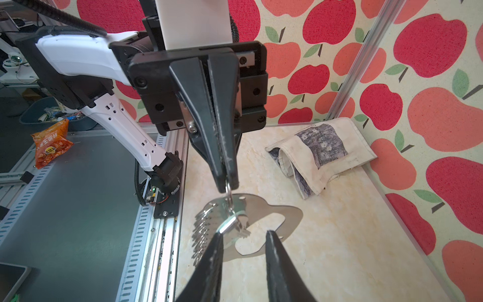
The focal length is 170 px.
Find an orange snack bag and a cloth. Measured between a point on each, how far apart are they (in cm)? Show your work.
Orange snack bag: pixel (52, 145), depth ≈ 60.6 cm
Cloth: pixel (329, 148), depth ≈ 64.7 cm
Difference in the image plane ≈ 101.4 cm
Depth difference = 64.7 − 60.6 = 4.1 cm
Total distance = √(difference in the image plane² + depth difference²) = √(101.4² + 4.1²) = 101.5 cm
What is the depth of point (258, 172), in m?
0.650
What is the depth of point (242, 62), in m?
0.123
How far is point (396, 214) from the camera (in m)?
0.582
